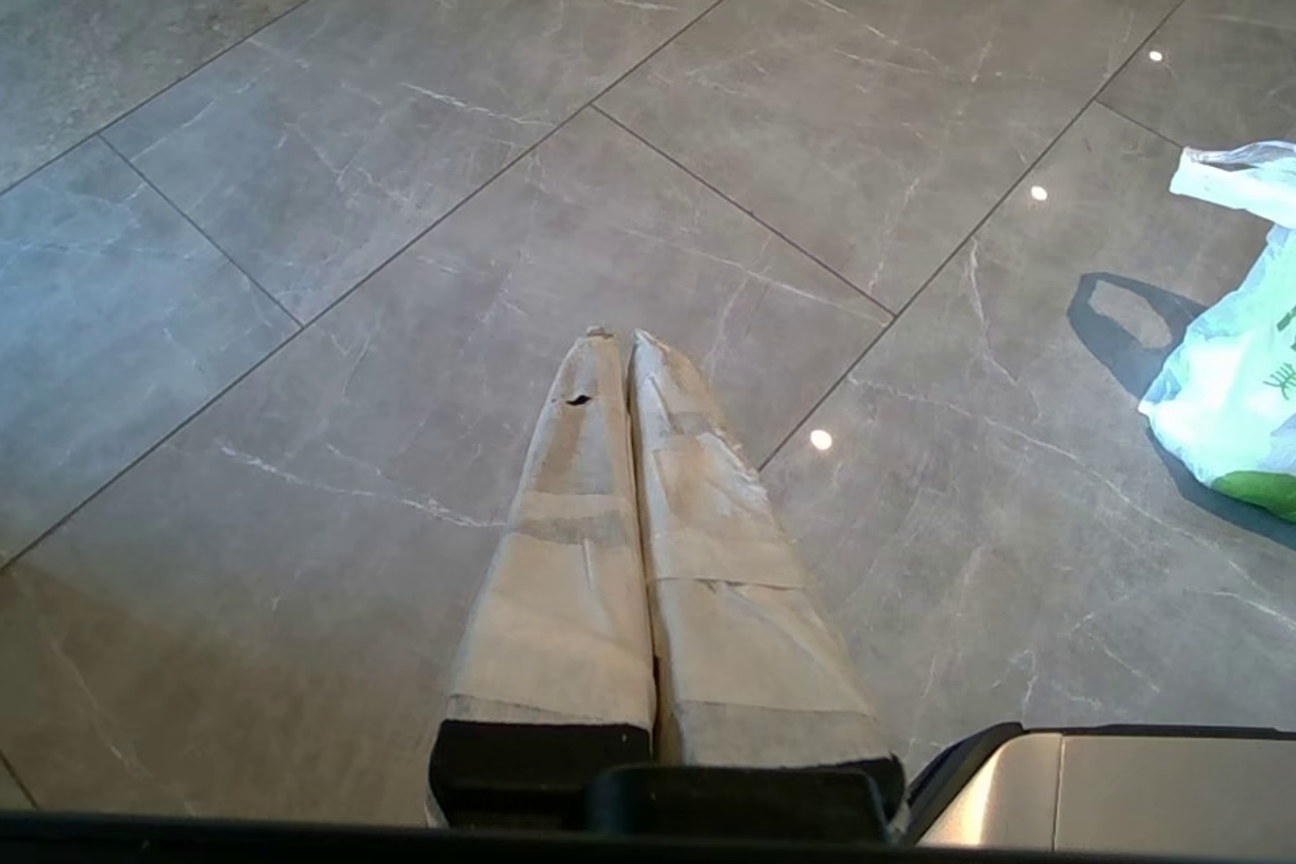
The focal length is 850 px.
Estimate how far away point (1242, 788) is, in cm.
41.7
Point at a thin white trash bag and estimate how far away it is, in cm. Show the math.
Position in the image: (1261, 402)
Edge pixels: (1259, 143), (1259, 504)
Size in the image = 504 - 143 = 361 px
Physical size ≈ 30.0 cm
Distance from the camera = focal length * physical size / size in the image = 850 * 30.0 / 361 = 70.6 cm
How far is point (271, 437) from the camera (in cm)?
79.0
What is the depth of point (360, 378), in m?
0.82
